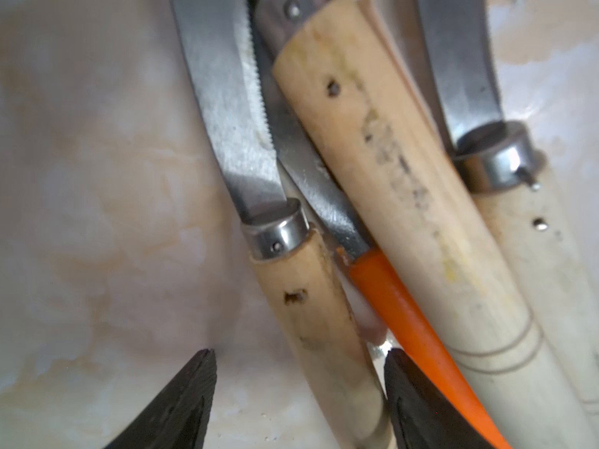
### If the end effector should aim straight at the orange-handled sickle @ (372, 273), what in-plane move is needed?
About 0.8 inches right and 1.6 inches up.

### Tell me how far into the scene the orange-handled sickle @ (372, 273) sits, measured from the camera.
The camera is 2.9 inches from the orange-handled sickle @ (372, 273).

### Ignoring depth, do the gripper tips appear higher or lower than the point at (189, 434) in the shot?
The gripper tips are higher in the shot.

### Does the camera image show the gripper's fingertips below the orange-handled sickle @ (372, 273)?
Yes.

